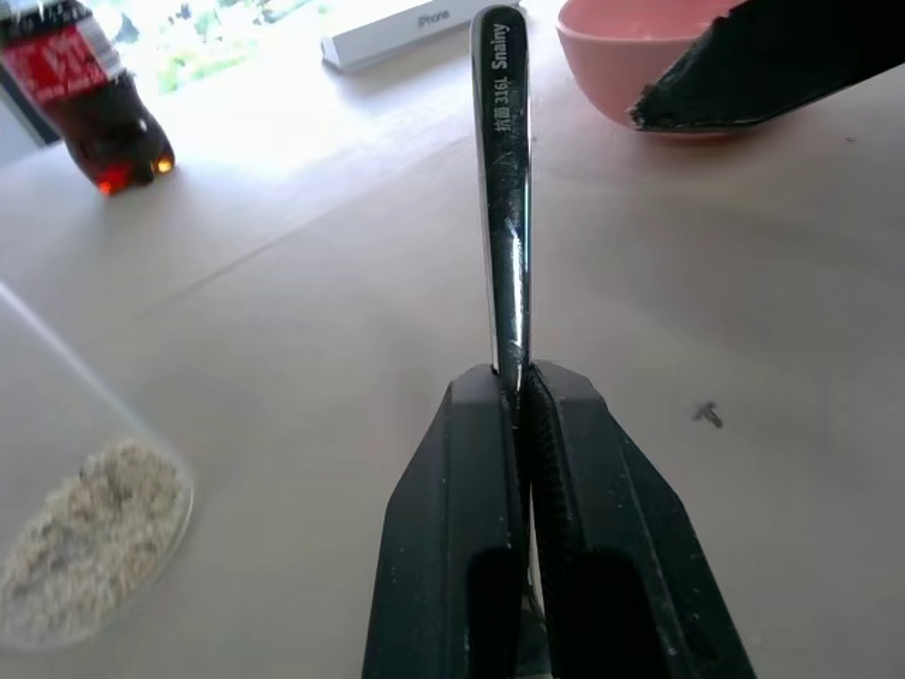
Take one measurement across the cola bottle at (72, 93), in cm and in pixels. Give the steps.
Physical size: about 5.3 cm
Opposite edges: (44, 112), (120, 63)
Size in the image = sqrt((120 - 44)^2 + (112 - 63)^2) = 90 px
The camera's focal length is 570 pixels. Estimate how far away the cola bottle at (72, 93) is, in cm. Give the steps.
Distance = focal length * physical size / size in the image = 570 * 5.3 / 90 = 33.6 cm
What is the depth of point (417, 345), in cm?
18.7
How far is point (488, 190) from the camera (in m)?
0.101
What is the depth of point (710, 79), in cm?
13.3
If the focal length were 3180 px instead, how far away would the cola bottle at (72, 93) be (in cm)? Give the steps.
Distance = focal length * physical size / size in the image = 3180 * 5.3 / 90 = 187.3 cm
